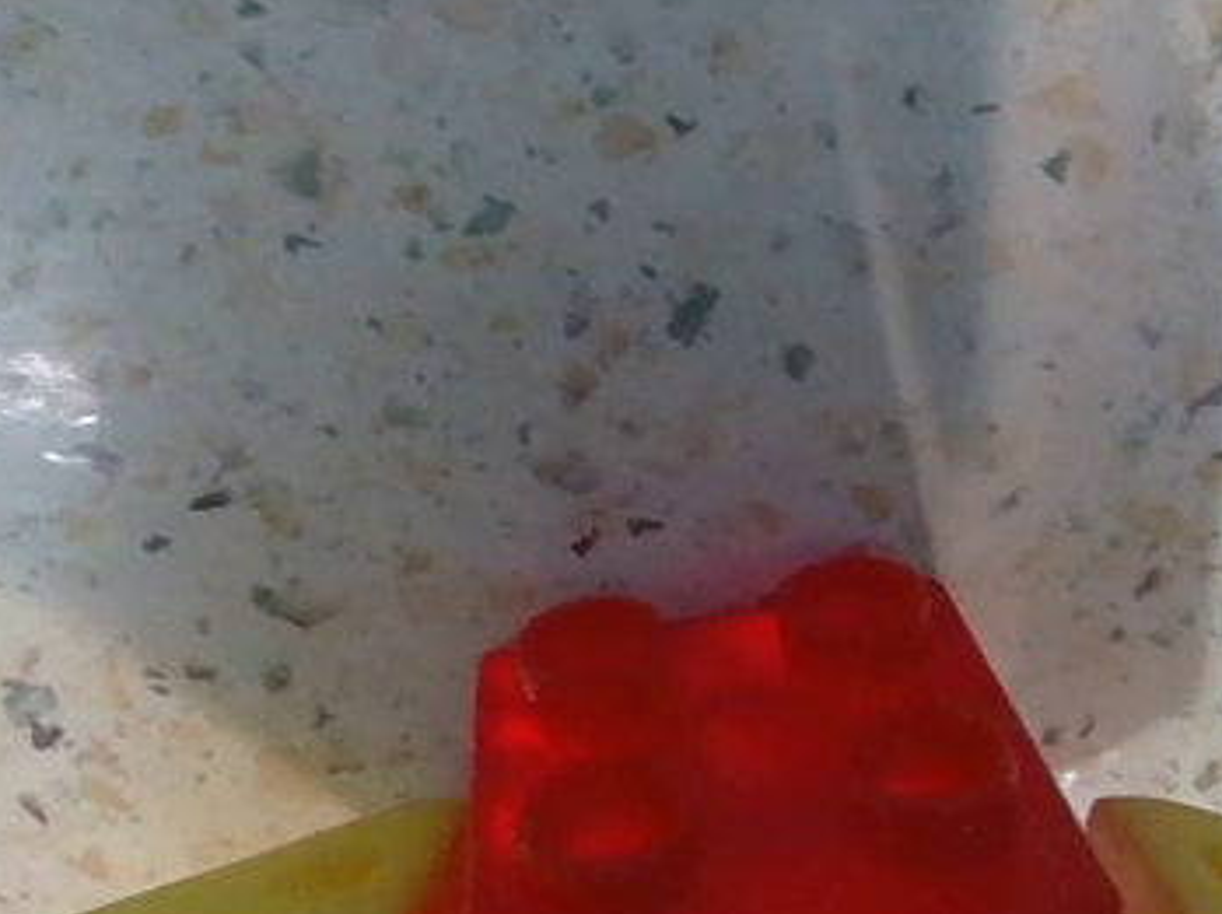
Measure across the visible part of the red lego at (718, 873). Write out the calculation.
Actual size ≈ 3.4 cm
Edge pixels: (474, 873), (1101, 873)
Size in pixels = 1101 − 474 = 627 px
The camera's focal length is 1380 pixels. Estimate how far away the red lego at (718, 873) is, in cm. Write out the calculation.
Distance from the camera = focal length × actual size / size in pixels = 1380 × 3.4 / 627 = 7.5 cm
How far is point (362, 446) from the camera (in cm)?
8.4
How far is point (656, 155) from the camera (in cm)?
8.0
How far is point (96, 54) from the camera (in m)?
0.074
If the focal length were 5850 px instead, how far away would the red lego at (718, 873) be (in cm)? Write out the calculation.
Distance from the camera = focal length × actual size / size in pixels = 5850 × 3.4 / 627 = 31.7 cm
